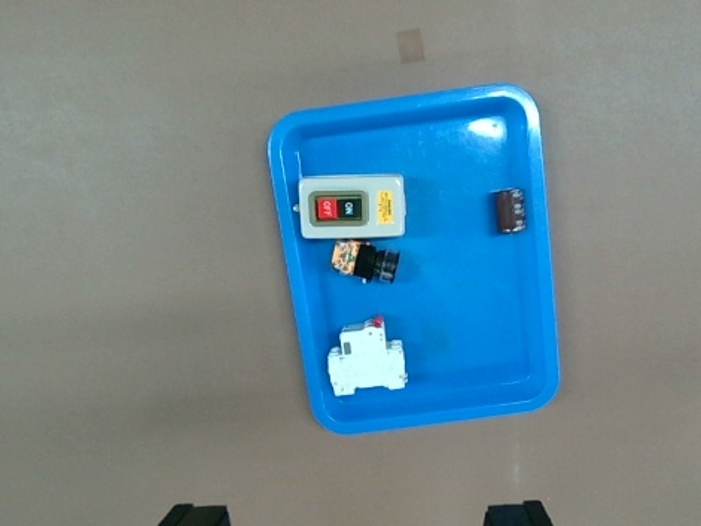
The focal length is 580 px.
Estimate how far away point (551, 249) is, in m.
0.605
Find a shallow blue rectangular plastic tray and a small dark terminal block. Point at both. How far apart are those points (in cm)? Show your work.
Shallow blue rectangular plastic tray: pixel (509, 340), depth: about 62.7 cm
Small dark terminal block: pixel (509, 210), depth: about 57.0 cm
Offset in the image plane: about 13.1 cm
Depth offset = 62.7 - 57.0 = 5.7 cm
Total distance = sqrt(offset in the image plane^2 + depth offset^2) = sqrt(13.1^2 + 5.7^2) = 14.3 cm
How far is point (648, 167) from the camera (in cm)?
58.6
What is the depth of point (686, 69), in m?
0.565
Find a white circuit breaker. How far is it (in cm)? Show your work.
Pixel: (368, 362)
Edges: (328, 360), (403, 351)
Apparent size = sqrt((403 - 328)^2 + (360 - 351)^2) = 76 px
Physical size: about 7.8 cm
Distance from the camera = focal length * physical size / apparent size = 580 * 7.8 / 76 = 59.5 cm
